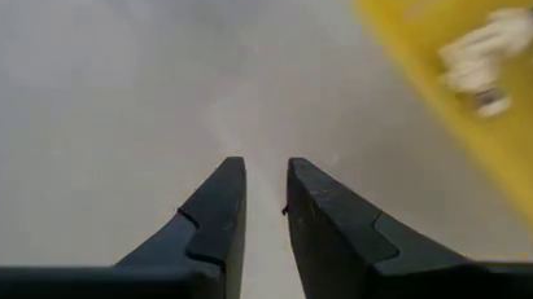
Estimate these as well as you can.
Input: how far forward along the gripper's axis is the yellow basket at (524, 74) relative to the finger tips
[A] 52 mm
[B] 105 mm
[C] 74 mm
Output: [C] 74 mm
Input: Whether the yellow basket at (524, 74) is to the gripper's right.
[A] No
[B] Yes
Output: [B] Yes
